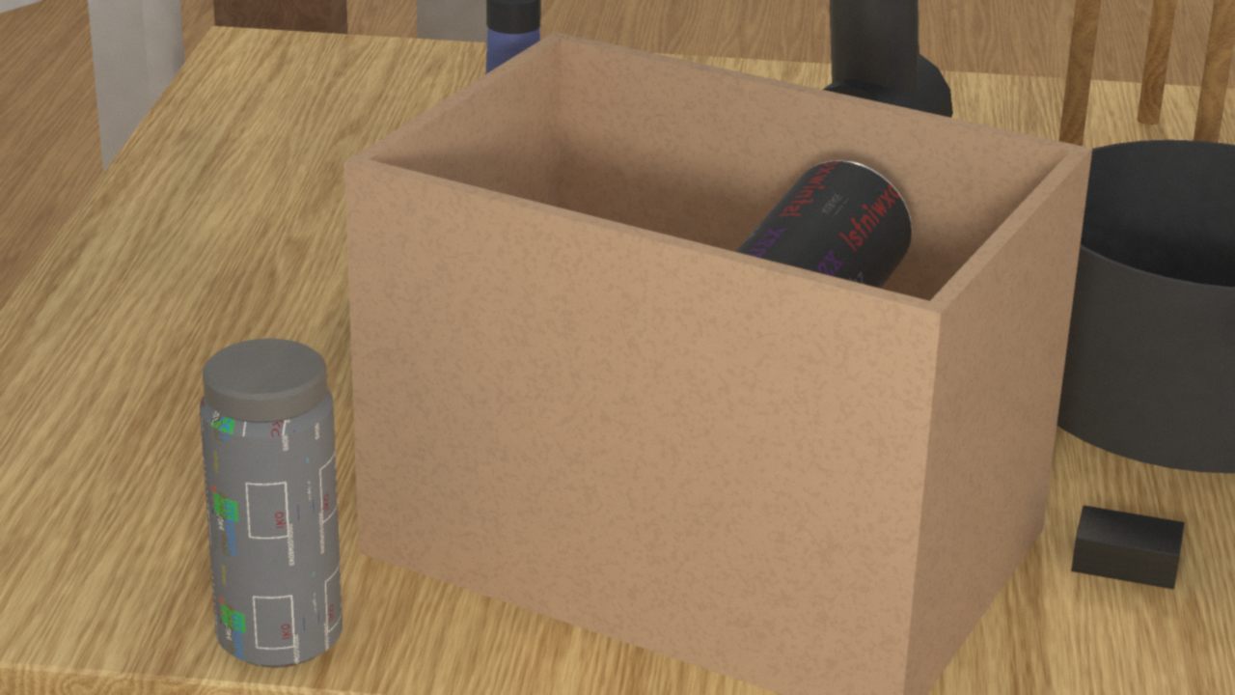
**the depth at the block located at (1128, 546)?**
118.9 centimeters

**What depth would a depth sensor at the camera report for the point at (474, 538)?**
116.2 centimeters

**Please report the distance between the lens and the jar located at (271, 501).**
106.7 centimeters

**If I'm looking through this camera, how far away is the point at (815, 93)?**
118.9 centimeters

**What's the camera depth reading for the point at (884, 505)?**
103.4 centimeters

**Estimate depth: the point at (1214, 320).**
124.8 centimeters

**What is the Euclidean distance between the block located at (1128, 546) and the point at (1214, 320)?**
14.3 centimeters

